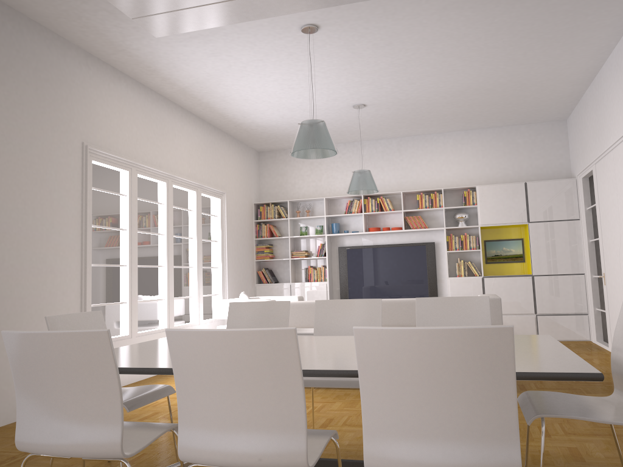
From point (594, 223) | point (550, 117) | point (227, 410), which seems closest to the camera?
point (227, 410)

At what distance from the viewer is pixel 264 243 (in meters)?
9.95

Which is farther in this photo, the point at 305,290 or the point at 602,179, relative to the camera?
the point at 305,290

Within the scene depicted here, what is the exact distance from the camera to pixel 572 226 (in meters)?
8.27

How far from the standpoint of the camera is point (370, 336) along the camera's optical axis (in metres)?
1.66

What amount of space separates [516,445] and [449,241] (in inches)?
292

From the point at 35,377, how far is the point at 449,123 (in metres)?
7.80

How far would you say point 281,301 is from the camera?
3.90m

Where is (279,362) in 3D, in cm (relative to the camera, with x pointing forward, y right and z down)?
(176, -10, 46)

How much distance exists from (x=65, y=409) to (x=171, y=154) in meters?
5.41

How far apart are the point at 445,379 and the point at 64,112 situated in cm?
478

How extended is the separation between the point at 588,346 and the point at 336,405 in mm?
4648

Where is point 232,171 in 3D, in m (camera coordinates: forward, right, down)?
(8.95, -1.32, -0.84)

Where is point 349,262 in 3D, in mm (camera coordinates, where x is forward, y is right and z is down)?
(9396, 662, 700)

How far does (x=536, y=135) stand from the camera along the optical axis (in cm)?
890

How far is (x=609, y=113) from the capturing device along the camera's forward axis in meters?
6.33

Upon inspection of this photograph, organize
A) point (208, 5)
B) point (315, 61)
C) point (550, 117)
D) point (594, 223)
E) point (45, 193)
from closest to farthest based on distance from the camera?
point (208, 5)
point (45, 193)
point (315, 61)
point (594, 223)
point (550, 117)

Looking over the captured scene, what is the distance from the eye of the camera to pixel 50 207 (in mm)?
4947

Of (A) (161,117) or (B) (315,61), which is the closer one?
(B) (315,61)

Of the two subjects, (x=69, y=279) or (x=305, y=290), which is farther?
(x=305, y=290)

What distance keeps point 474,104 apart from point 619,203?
8.18ft

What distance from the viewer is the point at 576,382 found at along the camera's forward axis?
5.15 metres

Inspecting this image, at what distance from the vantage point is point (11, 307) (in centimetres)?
445
